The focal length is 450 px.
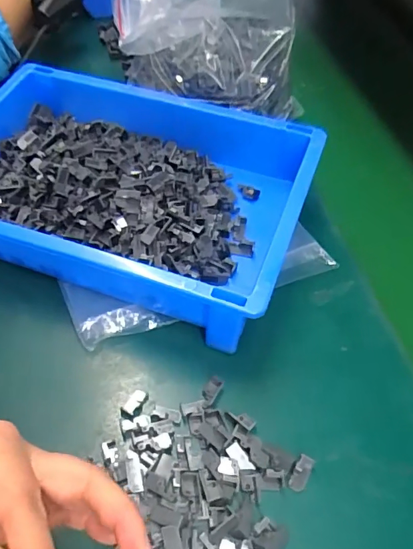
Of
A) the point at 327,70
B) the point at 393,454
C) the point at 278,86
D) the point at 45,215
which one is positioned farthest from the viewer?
the point at 327,70

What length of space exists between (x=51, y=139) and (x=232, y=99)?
0.174m

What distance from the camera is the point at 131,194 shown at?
1.259ft

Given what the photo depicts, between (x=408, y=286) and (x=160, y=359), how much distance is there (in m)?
0.238

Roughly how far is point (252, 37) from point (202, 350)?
11.01 inches

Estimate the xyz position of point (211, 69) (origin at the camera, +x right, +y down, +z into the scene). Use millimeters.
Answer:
(3, -185, 422)

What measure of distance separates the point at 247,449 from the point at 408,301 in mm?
211

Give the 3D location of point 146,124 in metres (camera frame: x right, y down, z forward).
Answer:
(-0.063, -0.153, 0.468)

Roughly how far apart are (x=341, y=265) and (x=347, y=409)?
13.1 cm

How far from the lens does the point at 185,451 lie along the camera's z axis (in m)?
0.294

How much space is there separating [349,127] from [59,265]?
1.317ft

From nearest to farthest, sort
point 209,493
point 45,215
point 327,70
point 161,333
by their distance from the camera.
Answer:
point 209,493 → point 161,333 → point 45,215 → point 327,70

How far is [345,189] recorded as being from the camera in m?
0.484

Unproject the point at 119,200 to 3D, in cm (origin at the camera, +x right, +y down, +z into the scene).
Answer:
(-7.4, -6.1, 37.8)

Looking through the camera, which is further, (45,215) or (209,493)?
(45,215)

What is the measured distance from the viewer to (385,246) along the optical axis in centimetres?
45.3

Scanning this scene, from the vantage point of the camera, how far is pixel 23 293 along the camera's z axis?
0.362 m

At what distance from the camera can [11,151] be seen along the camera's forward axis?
16.72 inches

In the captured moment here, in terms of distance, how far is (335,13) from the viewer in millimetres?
798

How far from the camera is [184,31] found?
425 millimetres

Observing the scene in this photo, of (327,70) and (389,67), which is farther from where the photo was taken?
(389,67)

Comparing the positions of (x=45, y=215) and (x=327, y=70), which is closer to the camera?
(x=45, y=215)

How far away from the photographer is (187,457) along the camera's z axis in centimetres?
29.3
